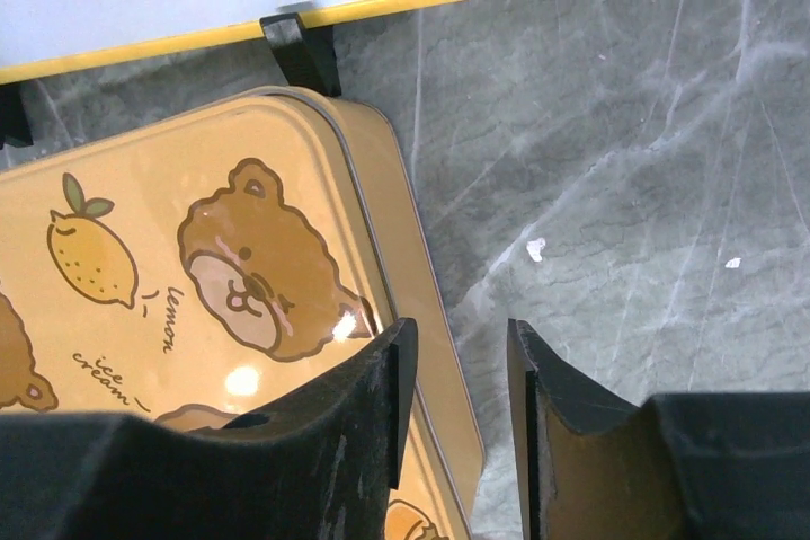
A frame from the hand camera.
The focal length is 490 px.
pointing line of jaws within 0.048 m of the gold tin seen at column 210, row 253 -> No
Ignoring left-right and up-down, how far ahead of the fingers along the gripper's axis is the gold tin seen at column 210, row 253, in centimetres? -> Looks like 1.6 cm.
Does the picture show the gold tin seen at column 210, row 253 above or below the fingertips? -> In the picture, the gold tin seen at column 210, row 253 is above the fingertips.
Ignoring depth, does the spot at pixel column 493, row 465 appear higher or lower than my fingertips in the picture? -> The spot at pixel column 493, row 465 is lower in the picture.
